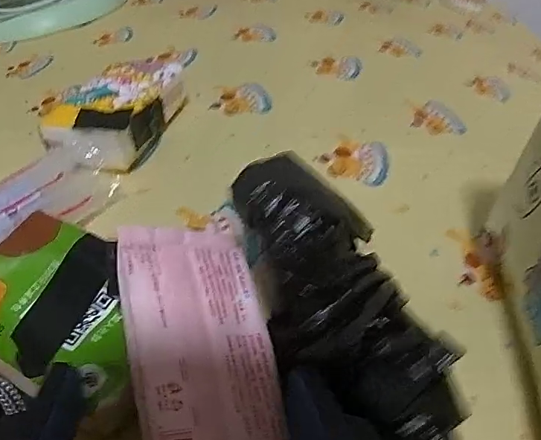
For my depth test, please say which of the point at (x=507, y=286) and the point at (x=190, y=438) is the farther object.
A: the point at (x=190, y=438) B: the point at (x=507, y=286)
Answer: B
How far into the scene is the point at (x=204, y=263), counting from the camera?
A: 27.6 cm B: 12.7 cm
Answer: B
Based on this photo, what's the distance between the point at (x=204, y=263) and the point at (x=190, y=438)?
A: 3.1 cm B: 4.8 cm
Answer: B
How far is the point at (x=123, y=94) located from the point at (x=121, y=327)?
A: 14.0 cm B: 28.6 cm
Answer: A
